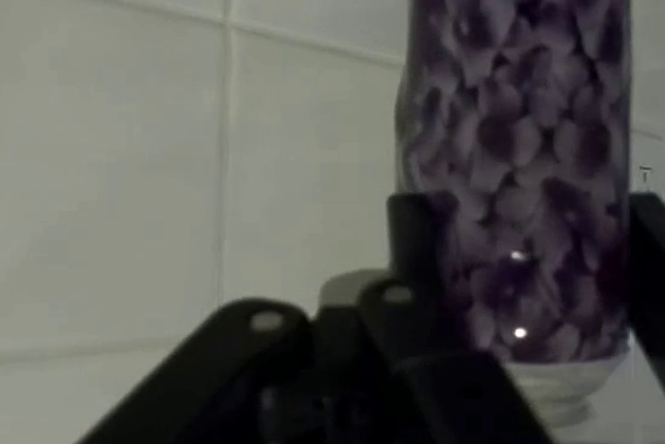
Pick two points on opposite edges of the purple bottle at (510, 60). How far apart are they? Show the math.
Real span ≈ 3.9 cm
Edge pixels: (407, 60), (629, 60)
Span in pixels = 629 - 407 = 222 px
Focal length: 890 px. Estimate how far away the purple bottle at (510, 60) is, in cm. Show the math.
Depth = focal length × real span / span in pixels = 890 × 3.9 / 222 = 15.6 cm
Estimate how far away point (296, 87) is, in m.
0.34
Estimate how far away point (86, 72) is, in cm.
27.6
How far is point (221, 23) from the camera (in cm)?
31.6
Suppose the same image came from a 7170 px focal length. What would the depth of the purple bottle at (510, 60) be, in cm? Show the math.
Depth = focal length × real span / span in pixels = 7170 × 3.9 / 222 = 126.0 cm
